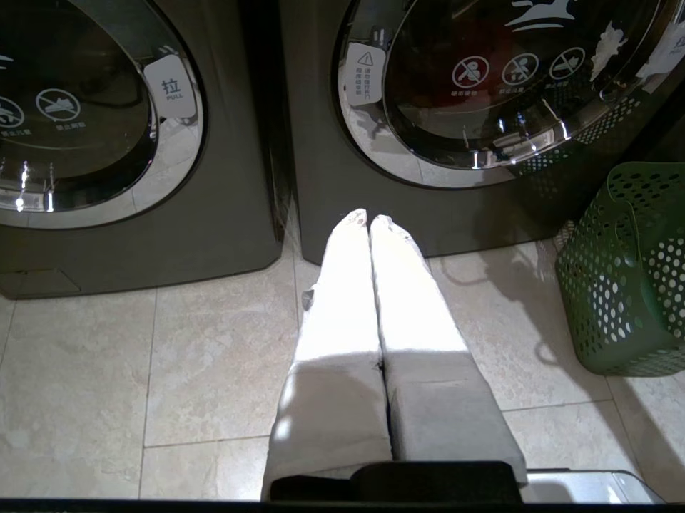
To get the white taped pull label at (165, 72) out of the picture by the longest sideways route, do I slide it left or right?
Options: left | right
right
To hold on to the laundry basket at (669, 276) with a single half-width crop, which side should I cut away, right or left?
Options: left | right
left
